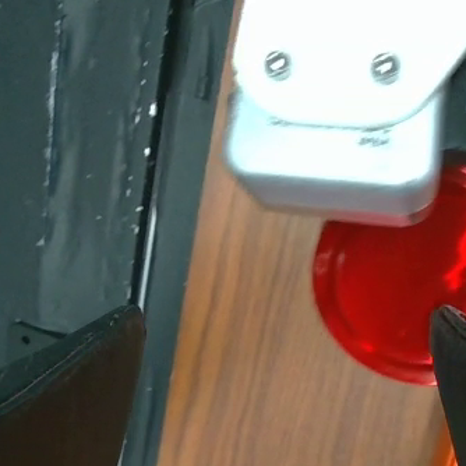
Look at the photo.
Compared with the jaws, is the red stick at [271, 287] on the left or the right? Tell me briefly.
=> This photo doesn't show any red stick.
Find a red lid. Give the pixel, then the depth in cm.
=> [417, 286], 15 centimeters
